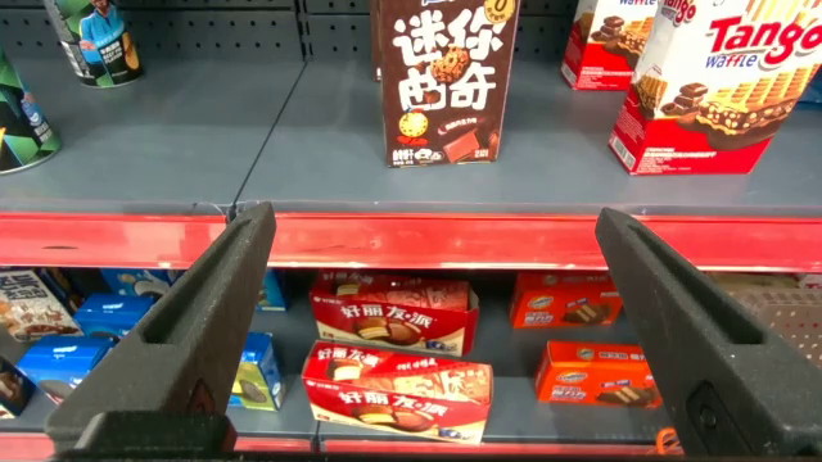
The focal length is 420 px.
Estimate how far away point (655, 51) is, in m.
0.283
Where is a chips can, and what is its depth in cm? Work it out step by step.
Location: (86, 21)
Endpoints: (65, 50), (125, 24)
Apparent size = √((125 - 65)² + (50 - 24)²) = 65 px
Physical size ≈ 6.2 cm
Distance from the camera = focal length · physical size / apparent size = 420 · 6.2 / 65 = 40.1 cm
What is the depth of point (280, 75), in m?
0.461
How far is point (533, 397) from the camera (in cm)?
60.1
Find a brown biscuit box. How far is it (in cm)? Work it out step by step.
Location: (446, 39)
Endpoints: (383, 83), (507, 83)
Apparent size = 507 - 383 = 124 px
Physical size ≈ 8.8 cm
Distance from the camera = focal length · physical size / apparent size = 420 · 8.8 / 124 = 29.8 cm
